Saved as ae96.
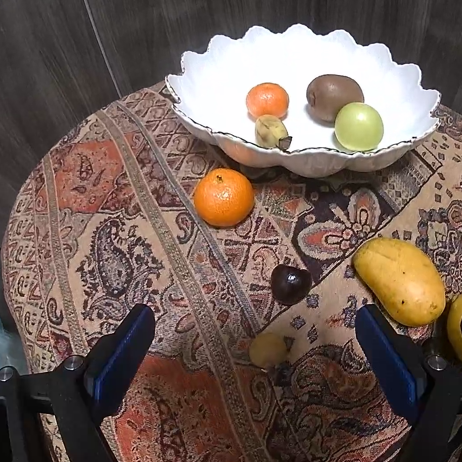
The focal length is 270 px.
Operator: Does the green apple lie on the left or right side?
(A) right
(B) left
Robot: (A)
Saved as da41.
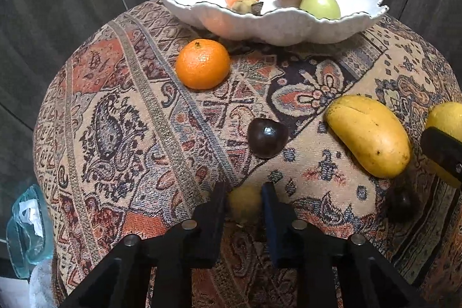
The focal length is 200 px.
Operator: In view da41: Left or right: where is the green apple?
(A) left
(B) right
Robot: (B)
